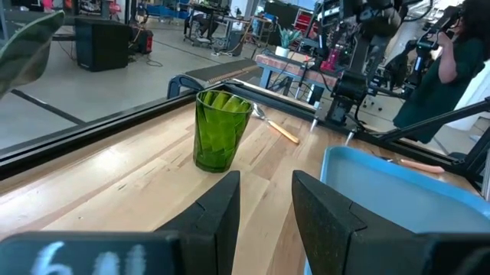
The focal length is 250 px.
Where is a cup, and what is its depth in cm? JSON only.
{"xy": [215, 136], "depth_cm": 37.3}
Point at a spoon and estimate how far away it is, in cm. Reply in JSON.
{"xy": [259, 114], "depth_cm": 68.4}
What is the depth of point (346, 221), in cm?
6.3
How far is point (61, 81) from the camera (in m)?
2.612
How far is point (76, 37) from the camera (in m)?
2.957
